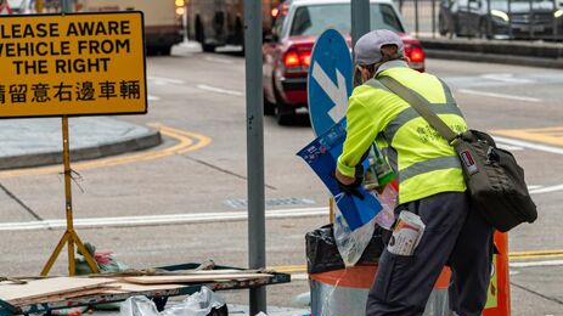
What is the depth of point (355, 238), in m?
11.957
